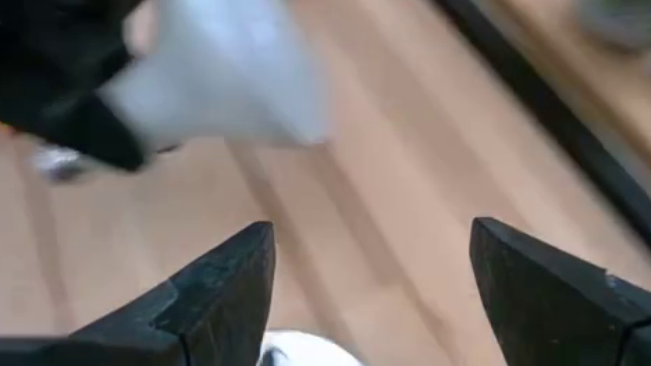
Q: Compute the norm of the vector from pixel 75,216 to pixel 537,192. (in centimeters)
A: roughly 28.3 centimetres
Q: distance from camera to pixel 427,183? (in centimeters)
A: roughly 29.2 centimetres
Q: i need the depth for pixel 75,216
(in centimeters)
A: roughly 26.3 centimetres
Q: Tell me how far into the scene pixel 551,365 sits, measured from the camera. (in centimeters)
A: roughly 7.6 centimetres
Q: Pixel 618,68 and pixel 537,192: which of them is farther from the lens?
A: pixel 618,68
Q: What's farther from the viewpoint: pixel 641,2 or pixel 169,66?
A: pixel 641,2
